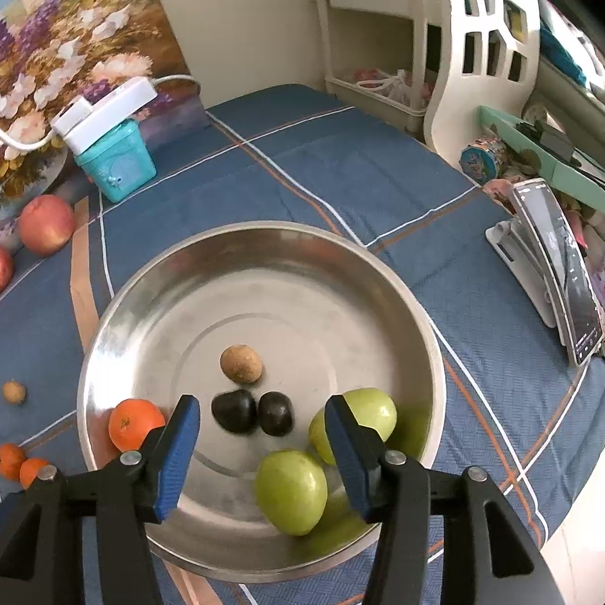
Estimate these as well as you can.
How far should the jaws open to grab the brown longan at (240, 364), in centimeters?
~3 cm.
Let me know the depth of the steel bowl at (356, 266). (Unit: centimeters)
~19 cm.
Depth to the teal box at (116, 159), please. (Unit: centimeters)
~28 cm.
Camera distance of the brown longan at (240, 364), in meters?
~0.18 m.
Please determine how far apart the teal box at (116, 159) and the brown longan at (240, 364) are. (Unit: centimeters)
~29 cm.
